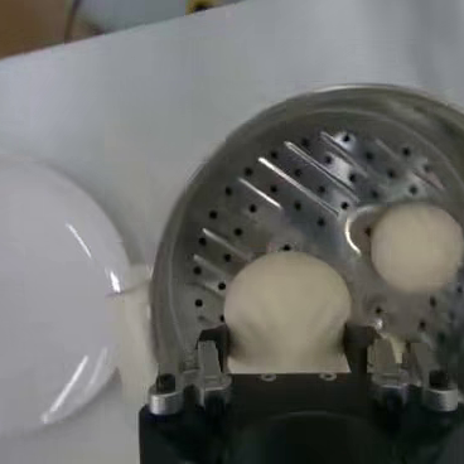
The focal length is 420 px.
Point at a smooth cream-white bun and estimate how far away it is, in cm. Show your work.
Location: (419, 241)
Opposite edges: (371, 247), (463, 247)
Span in the image = 463 - 371 = 92 px
Real span ≈ 7.3 cm
Depth = focal length × real span / span in the image = 420 × 7.3 / 92 = 33.3 cm
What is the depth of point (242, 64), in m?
0.47
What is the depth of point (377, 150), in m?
0.35
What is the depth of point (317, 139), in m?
0.34
